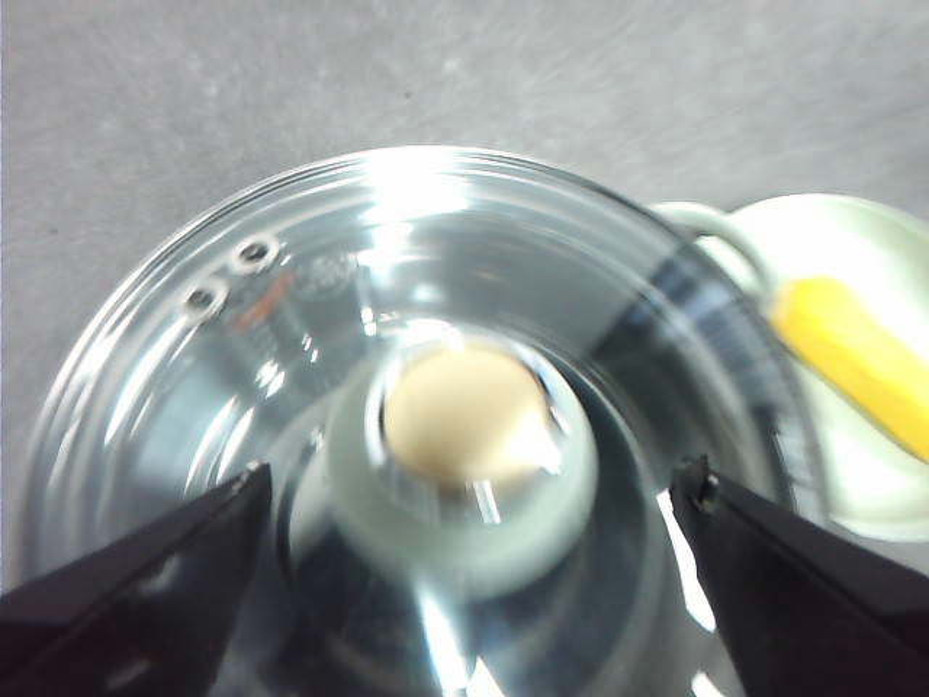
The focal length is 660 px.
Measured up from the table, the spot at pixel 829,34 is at zero centimetres.
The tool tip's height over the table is twenty-one centimetres.
